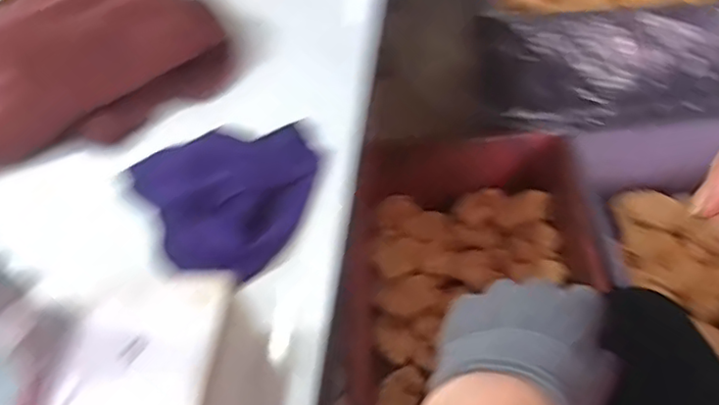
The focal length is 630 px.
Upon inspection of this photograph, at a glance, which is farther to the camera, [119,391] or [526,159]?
[526,159]

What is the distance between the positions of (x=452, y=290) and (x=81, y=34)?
2.713ft

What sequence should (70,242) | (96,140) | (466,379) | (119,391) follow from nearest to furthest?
(466,379)
(119,391)
(70,242)
(96,140)

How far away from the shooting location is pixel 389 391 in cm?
107.9

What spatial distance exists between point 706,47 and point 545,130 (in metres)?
0.312

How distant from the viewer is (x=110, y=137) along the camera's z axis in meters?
0.540

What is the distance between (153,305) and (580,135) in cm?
98.1

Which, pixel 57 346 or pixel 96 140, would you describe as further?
pixel 96 140

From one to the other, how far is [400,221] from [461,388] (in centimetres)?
98.2

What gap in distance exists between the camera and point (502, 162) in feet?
4.002

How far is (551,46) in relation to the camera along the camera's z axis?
1035mm

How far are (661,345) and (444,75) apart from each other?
0.757m

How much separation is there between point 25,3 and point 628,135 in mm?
975

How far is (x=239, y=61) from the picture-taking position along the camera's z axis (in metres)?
0.569

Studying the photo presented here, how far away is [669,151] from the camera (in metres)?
1.126

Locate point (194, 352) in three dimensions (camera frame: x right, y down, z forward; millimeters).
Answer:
(-84, 77, 344)

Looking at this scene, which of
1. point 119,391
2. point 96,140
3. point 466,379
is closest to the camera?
point 466,379

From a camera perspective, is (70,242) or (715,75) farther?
(715,75)

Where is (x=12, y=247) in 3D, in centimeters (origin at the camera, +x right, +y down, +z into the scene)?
(-24.6, 3.1, 48.1)

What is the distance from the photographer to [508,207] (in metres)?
1.233

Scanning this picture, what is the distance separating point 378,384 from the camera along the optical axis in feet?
3.614

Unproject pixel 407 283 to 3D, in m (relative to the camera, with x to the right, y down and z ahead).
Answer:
(0.094, 0.151, 1.195)

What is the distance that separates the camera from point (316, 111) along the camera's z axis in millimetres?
526
